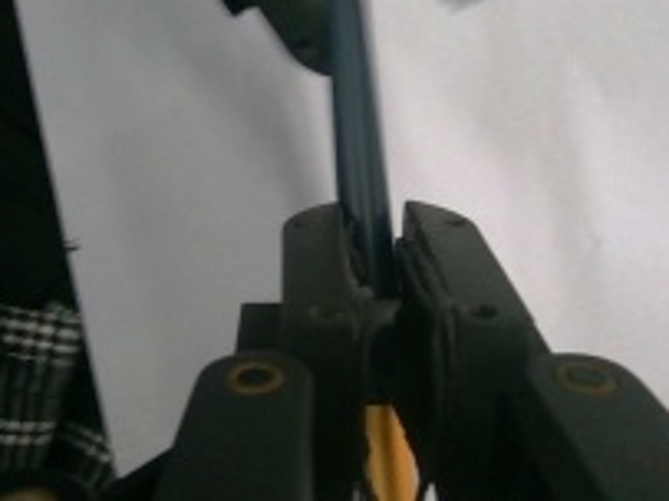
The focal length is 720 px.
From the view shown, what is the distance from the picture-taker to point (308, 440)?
0.07 metres

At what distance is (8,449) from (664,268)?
0.608ft

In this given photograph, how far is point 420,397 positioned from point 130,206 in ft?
0.40

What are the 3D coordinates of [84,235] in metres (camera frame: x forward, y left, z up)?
(0.186, 0.066, 0.004)

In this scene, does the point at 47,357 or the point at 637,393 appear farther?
the point at 47,357

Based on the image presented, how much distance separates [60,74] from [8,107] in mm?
87

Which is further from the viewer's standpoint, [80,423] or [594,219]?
[80,423]

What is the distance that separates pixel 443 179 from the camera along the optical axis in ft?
0.57

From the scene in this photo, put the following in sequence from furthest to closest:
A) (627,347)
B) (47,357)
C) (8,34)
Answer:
(8,34) > (47,357) > (627,347)

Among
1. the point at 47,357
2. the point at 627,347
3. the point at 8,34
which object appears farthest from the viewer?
the point at 8,34

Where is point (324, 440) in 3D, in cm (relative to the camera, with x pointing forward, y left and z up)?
(7.8, 0.1, -2.0)

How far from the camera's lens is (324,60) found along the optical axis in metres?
0.10

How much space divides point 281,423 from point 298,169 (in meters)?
0.12

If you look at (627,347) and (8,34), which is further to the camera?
(8,34)

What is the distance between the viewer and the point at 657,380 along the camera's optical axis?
0.17m

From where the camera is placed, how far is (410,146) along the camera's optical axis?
0.578 ft

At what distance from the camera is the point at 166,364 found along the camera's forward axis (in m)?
0.18

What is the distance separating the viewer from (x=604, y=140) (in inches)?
6.69

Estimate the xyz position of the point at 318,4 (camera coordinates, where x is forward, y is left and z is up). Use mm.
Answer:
(101, 2, 35)

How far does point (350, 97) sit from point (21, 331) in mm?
159

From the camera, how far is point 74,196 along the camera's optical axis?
0.19m

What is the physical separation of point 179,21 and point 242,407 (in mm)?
142

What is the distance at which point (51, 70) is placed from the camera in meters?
0.19
